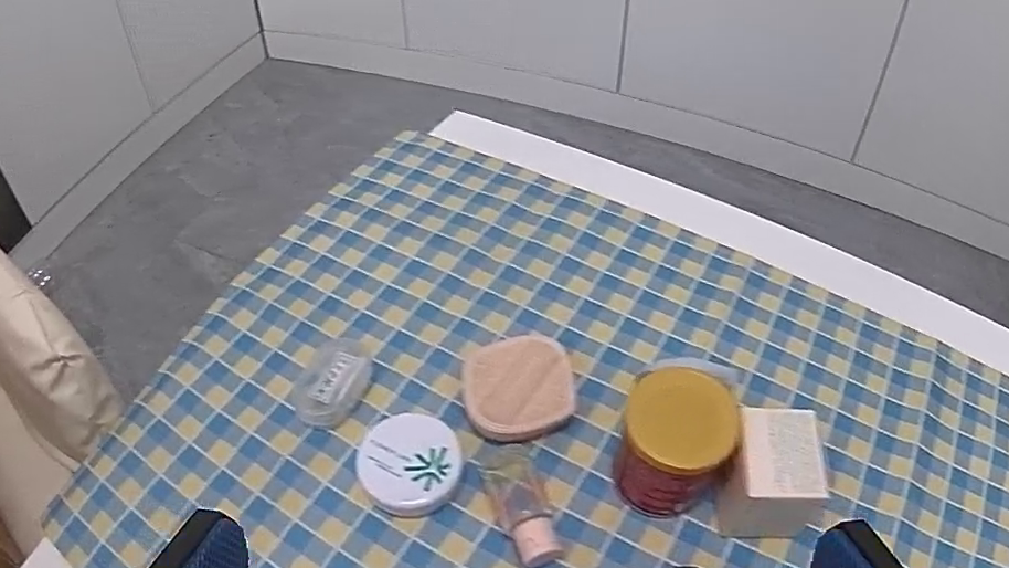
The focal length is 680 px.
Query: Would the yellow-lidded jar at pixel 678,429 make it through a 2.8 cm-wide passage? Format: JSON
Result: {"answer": false}
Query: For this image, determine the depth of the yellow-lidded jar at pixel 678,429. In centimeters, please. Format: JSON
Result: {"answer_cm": 30.8}
